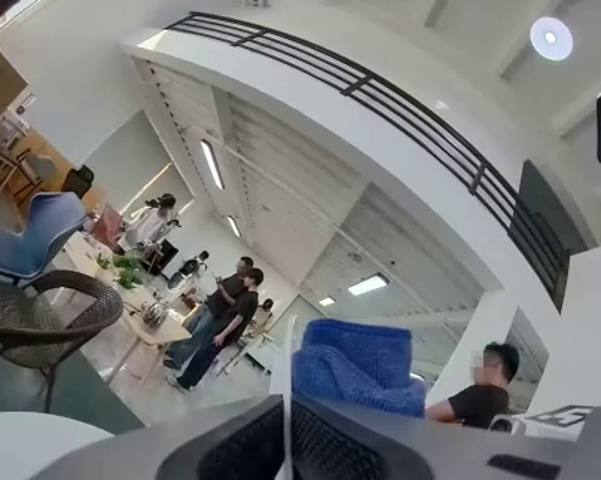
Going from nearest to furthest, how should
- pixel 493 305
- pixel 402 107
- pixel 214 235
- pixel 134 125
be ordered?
pixel 493 305, pixel 402 107, pixel 134 125, pixel 214 235

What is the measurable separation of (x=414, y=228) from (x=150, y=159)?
5176mm

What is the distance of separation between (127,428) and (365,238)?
122.65 inches

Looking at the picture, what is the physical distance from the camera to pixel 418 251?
2.428m

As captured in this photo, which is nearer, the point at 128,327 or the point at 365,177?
the point at 128,327

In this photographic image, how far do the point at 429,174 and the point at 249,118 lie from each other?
212.8 centimetres

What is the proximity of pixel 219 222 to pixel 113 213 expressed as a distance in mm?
2353

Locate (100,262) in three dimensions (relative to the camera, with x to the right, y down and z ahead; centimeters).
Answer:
(-138.0, 8.9, 123.2)

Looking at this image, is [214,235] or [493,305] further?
[214,235]

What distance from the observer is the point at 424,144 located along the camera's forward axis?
2.063m

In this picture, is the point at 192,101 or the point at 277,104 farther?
the point at 192,101

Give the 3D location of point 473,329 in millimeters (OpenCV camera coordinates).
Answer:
(1406, 643, 1467)

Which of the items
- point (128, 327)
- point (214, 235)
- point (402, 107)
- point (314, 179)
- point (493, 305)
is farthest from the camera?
point (214, 235)

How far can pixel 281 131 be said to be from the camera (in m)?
2.515

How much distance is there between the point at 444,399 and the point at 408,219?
1.658 meters

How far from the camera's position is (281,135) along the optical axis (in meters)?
2.581

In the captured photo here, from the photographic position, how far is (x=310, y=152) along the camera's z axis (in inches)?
98.34

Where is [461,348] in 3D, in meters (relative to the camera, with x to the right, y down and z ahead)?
(1.283, 0.782, 1.418)

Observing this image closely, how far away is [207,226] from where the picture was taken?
5134 millimetres

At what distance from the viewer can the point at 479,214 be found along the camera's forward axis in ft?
5.411

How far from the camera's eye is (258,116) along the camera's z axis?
2.552 meters

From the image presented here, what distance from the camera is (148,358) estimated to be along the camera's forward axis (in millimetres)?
2076

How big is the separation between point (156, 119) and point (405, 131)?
169.33 inches
